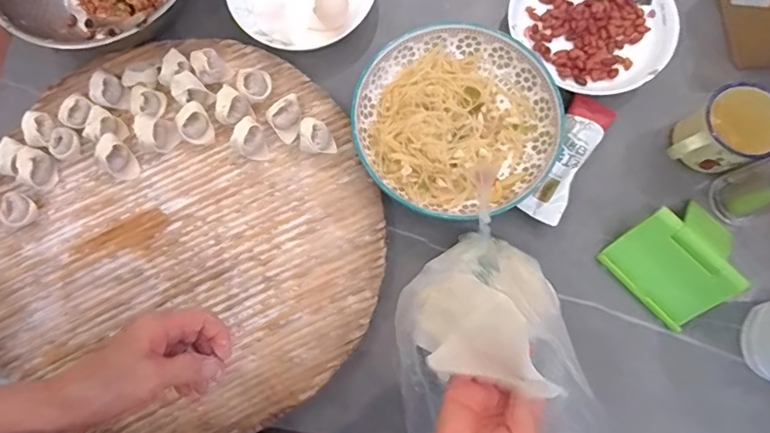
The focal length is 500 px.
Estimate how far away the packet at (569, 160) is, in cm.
53.2
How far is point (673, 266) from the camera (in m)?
0.47
